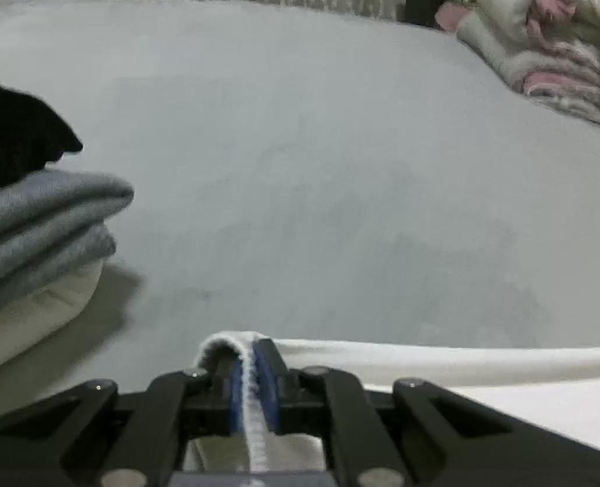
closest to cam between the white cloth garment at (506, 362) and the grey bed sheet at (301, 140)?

That would be the white cloth garment.

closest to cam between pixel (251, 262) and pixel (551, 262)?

That would be pixel (251, 262).

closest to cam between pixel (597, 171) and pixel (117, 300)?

That would be pixel (117, 300).

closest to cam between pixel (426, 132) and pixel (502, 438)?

That would be pixel (502, 438).

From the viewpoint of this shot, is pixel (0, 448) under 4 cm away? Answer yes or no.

No.

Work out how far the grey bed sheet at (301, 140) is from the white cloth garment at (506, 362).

Somewhere around 26.0 cm.

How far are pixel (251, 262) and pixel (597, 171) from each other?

50.9 cm or so.

